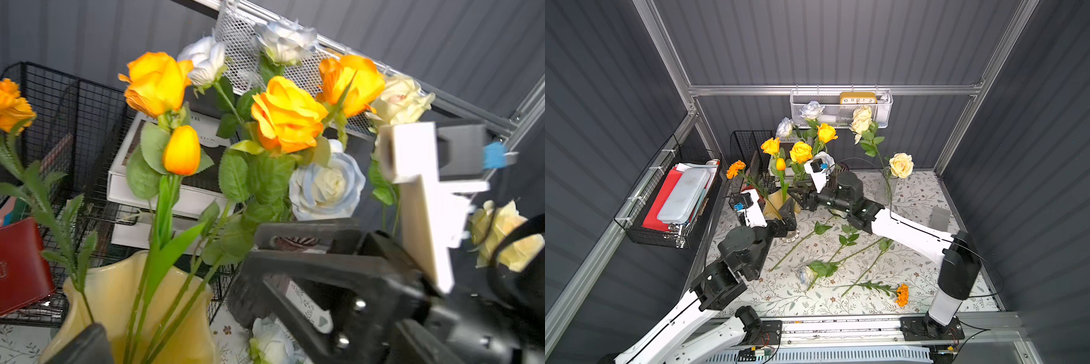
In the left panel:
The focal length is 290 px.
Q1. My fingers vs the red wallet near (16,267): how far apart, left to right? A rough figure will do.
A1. 311 millimeters left

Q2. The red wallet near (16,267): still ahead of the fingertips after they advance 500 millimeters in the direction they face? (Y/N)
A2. N

